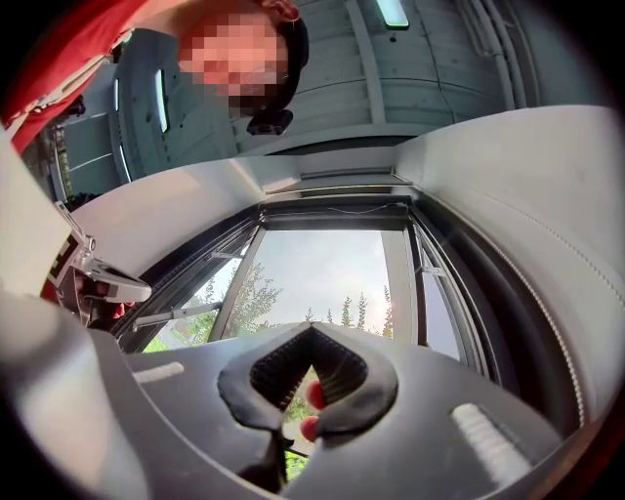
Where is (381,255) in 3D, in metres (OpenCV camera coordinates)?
(0.263, 0.022, 0.522)

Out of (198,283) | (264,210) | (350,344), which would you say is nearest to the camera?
(350,344)

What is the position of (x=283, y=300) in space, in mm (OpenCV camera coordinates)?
(-96, 183, 514)

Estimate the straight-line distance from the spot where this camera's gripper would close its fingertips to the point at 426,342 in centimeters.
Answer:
39.0

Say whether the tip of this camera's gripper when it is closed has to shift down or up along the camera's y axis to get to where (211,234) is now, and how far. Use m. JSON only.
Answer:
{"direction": "up", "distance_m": 0.105}

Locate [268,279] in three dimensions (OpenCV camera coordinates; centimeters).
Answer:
(-17.1, 12.2, 58.2)

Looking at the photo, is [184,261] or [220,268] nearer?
[184,261]

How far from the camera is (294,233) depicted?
2.278 feet

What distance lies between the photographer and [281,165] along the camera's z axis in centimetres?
91.7

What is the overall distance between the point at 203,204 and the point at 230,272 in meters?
0.296

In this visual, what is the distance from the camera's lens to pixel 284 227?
71.0 centimetres

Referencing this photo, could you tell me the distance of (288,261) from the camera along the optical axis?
0.611 m

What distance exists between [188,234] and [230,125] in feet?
6.466

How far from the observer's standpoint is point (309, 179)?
1223mm

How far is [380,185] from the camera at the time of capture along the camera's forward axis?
59.4cm

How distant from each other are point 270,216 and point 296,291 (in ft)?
1.278

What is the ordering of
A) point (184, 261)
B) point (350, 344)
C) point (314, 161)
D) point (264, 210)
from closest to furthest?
point (350, 344) < point (184, 261) < point (264, 210) < point (314, 161)

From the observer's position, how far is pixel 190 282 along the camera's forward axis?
420 millimetres

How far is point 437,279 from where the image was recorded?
311 millimetres

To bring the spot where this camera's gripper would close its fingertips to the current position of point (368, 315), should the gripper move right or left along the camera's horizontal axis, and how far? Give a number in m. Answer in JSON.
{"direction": "right", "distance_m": 0.185}

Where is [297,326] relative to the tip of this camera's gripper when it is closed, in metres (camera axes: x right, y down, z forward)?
(-0.002, 0.002, -0.008)

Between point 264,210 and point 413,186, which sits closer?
point 413,186

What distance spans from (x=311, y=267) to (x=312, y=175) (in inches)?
37.23

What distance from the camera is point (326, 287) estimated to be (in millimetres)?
506

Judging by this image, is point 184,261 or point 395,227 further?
point 395,227

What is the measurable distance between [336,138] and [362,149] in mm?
269

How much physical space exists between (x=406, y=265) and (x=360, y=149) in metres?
0.996
